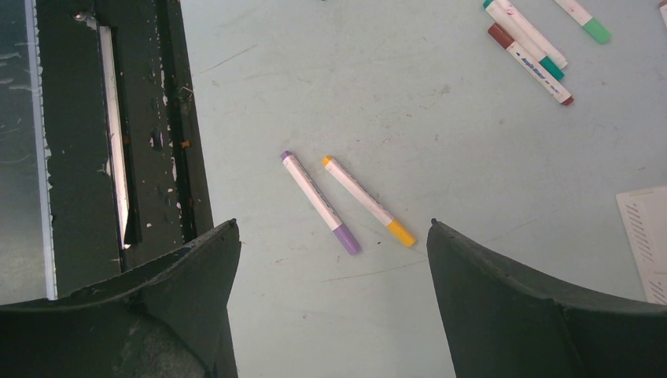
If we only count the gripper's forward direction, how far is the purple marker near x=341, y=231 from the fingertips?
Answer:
I'd say 95 millimeters.
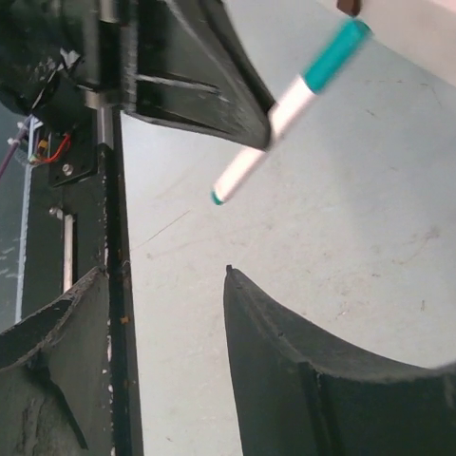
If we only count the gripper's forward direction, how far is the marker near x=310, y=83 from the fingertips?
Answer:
I'd say 81 millimeters.
